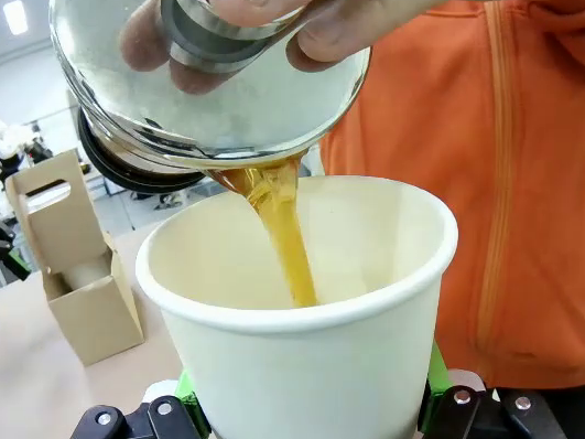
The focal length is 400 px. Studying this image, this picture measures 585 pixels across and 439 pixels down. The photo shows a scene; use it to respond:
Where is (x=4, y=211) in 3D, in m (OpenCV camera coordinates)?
(-1.993, -0.082, 2.283)

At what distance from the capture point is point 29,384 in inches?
14.68

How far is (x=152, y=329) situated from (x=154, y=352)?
5.0 centimetres

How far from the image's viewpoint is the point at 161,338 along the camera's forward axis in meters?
0.423

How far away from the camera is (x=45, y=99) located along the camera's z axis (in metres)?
5.035

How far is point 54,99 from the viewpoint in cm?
512.6

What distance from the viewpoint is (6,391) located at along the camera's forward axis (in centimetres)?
36.3

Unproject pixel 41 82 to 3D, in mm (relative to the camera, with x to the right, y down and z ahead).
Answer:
(-3736, -2097, 4934)

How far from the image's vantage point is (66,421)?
31.1 cm

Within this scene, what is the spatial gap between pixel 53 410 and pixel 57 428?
0.033 m

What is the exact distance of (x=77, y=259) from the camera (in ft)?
1.474

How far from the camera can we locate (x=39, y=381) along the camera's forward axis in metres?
0.377

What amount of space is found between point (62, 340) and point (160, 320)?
0.150m

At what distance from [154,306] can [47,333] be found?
174 millimetres

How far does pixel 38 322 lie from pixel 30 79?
236.36 inches

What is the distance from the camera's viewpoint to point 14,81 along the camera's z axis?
4.686 m

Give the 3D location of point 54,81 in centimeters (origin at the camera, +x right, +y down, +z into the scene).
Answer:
(-356.9, -212.7, 506.3)
